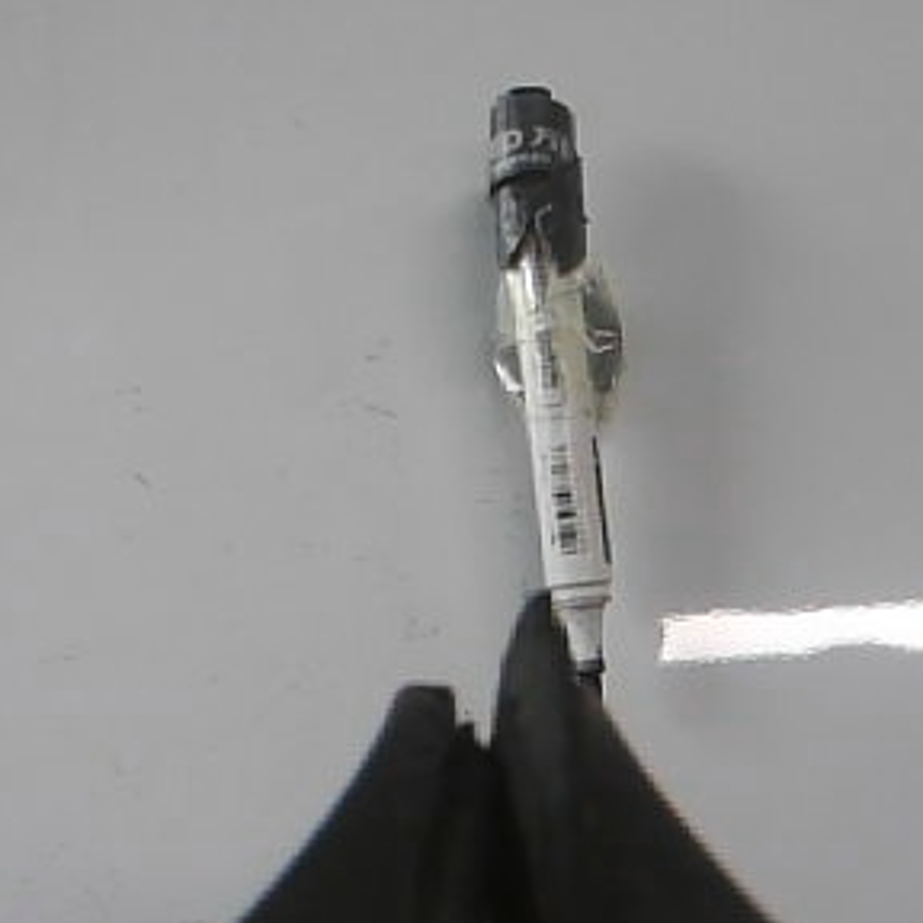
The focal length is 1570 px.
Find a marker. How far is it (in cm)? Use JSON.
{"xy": [559, 325], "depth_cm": 34.5}
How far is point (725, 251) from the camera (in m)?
0.375
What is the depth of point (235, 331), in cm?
37.1
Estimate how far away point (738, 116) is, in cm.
38.1
